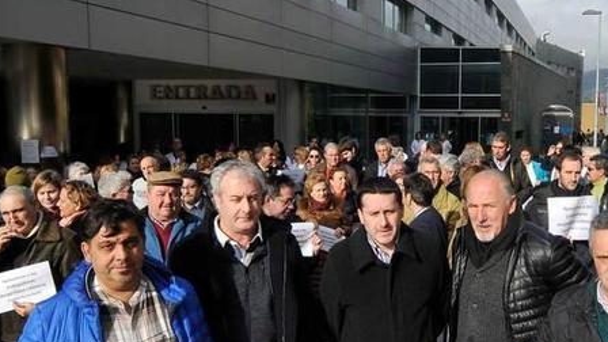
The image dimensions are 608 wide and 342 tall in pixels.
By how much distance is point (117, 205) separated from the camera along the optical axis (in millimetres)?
2887

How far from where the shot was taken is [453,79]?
3275 cm

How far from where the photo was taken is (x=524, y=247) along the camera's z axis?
3.12m

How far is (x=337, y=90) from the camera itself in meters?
27.3

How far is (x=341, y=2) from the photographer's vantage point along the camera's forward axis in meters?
26.2

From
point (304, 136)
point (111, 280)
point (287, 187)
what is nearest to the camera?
point (111, 280)

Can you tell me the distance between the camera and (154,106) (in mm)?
25116

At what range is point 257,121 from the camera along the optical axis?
2395cm

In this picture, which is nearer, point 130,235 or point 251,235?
point 130,235

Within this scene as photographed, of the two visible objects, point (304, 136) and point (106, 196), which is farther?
point (304, 136)

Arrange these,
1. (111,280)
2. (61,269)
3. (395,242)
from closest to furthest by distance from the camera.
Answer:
(111,280)
(395,242)
(61,269)

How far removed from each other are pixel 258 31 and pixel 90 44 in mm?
6852

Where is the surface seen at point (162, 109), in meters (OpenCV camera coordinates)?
(-4.96, -2.17, 25.07)

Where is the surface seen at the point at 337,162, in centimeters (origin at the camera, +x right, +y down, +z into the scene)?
(44, -11, 881)

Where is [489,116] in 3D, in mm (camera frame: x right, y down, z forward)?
(8418, -2499, 30681)

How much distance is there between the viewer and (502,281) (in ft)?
10.1

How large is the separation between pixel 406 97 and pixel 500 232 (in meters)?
31.4

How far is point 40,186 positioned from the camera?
5.51 meters

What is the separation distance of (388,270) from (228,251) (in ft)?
2.55

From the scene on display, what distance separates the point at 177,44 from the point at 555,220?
12157mm

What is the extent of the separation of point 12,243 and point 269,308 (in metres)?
2.00

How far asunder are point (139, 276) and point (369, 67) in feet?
84.8

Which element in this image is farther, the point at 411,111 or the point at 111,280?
the point at 411,111
